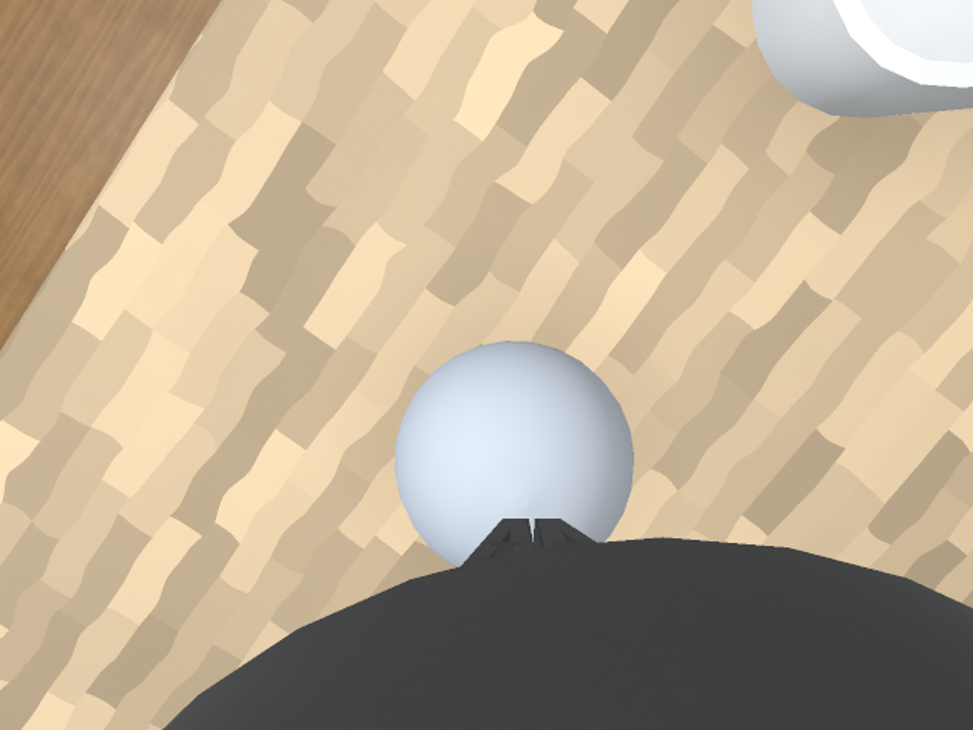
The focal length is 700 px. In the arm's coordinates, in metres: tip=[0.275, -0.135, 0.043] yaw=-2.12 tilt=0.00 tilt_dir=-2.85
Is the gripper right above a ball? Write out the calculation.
Ball: at (511, 447)
Going straight down, the gripper lands at: (518, 479)
Offset right in the image ≈ -0.002 m
Offset up in the image ≈ 0.007 m
Image right, in the arm's axes = (cos(yaw), sin(yaw)) = (cos(-2.12), sin(-2.12)) = (-0.522, -0.853)
Image up, in the arm's axes = (-sin(yaw), cos(yaw)) = (0.853, -0.522)
Move = offset right · image right + offset up · image up = -0.002 · (-0.522, -0.853) + 0.007 · (0.853, -0.522) = (0.007, -0.002) m
Target = tip + move = (0.275, -0.135) + (0.007, -0.002) = (0.282, -0.137) m
Distance to move = √(0.007² + (-0.002)²) = 0.007 m
Lined up (within 0.02 m)? 0.007 < 0.02, so yes
